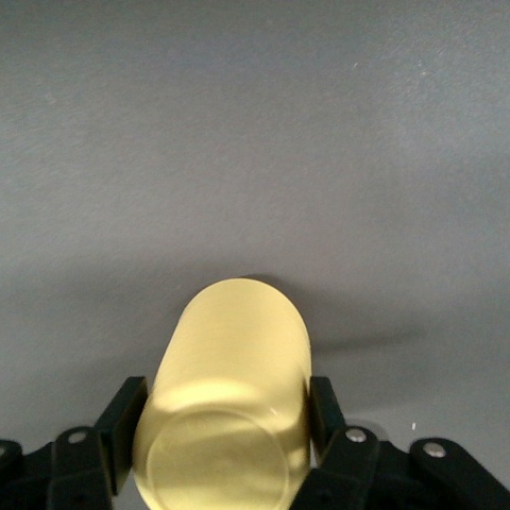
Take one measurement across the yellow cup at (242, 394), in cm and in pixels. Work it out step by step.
Actual span ≈ 5.1 cm
Endpoints: (150, 393), (306, 396)
Apparent span = √((306 − 150)² + (396 − 393)²) = 156 px
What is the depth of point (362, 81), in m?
0.185
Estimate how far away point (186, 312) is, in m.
0.191
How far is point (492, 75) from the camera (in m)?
0.182
